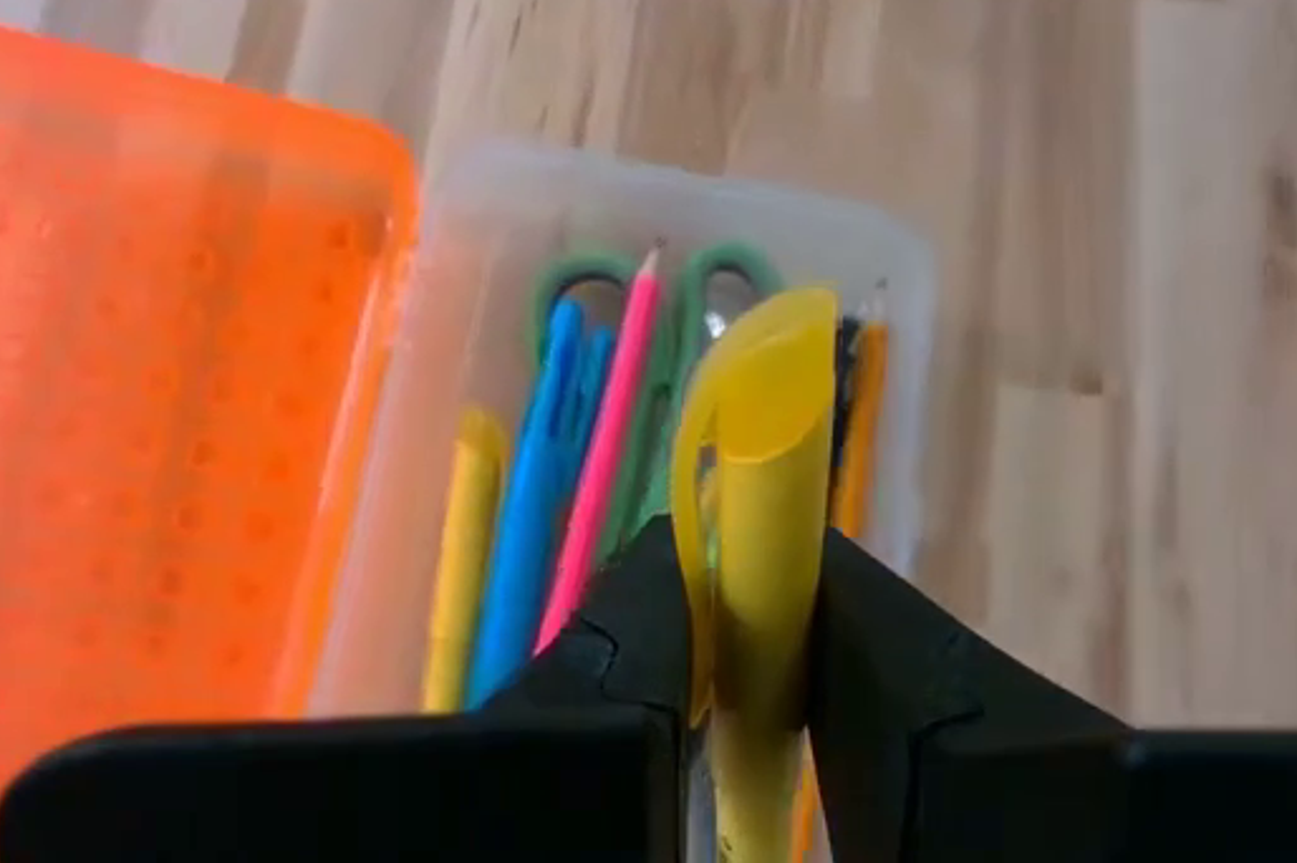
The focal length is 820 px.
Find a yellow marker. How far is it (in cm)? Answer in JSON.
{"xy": [758, 415], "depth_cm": 7.8}
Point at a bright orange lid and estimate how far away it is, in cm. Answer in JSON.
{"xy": [145, 218], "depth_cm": 22.3}
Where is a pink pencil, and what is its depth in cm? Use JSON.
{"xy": [639, 319], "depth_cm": 21.9}
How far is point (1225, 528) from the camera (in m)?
0.244
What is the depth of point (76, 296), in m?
0.217
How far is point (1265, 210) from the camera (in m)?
0.266
